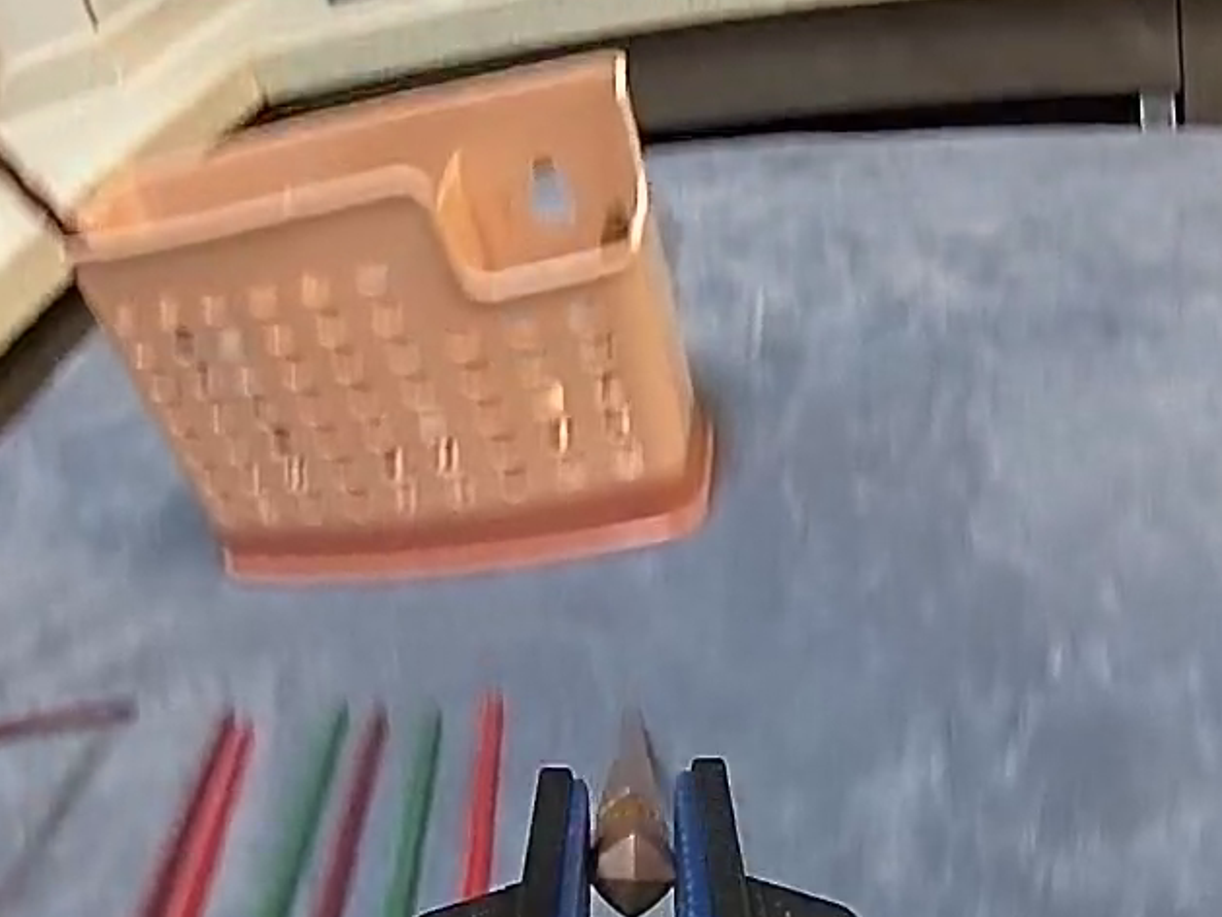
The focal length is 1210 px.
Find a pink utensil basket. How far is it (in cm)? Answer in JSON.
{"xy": [397, 333], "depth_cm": 35.3}
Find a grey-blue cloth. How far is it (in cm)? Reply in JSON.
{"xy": [1131, 612], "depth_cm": 33.0}
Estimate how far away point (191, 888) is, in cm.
33.1
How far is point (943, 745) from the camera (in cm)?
31.4
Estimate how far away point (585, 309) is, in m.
0.350
